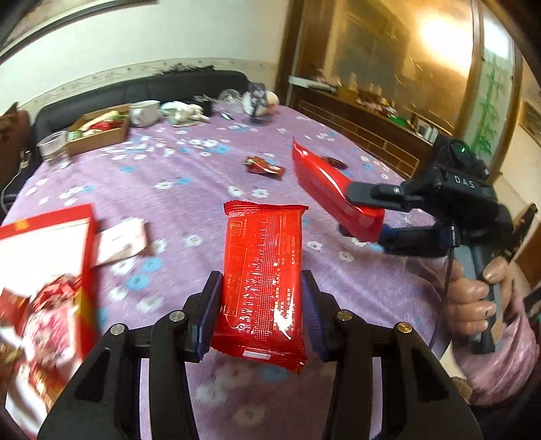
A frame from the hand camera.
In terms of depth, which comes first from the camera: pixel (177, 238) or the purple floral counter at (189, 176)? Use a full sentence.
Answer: The nearer to the camera, of pixel (177, 238) and the purple floral counter at (189, 176), is pixel (177, 238).
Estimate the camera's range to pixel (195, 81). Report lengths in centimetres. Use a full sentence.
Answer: Pixel (195, 81) is at a depth of 128.1 cm.
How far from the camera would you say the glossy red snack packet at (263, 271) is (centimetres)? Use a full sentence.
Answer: Seen from the camera, the glossy red snack packet at (263, 271) lies at a depth of 11.7 cm.
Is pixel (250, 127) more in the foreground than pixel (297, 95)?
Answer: Yes
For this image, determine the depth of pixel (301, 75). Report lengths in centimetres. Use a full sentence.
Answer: The camera sees pixel (301, 75) at a depth of 135.5 cm.
